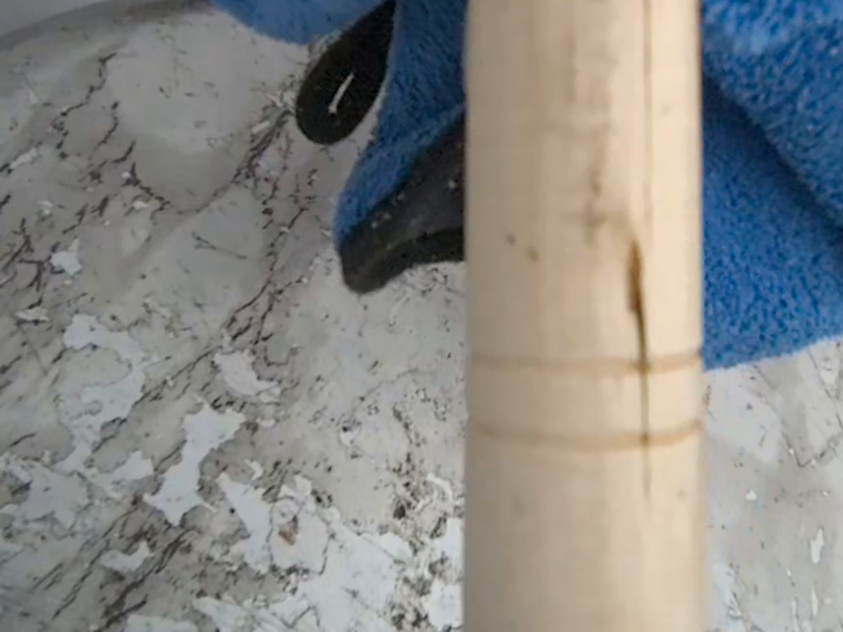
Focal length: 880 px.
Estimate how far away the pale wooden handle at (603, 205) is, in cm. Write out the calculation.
Actual size: about 1.8 cm
Edge pixels: (466, 205), (699, 205)
Apparent size = 699 - 466 = 233 px
Distance from the camera = focal length * actual size / apparent size = 880 * 1.8 / 233 = 6.8 cm
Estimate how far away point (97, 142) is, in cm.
23.2
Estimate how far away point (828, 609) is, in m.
0.243
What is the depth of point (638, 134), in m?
0.066
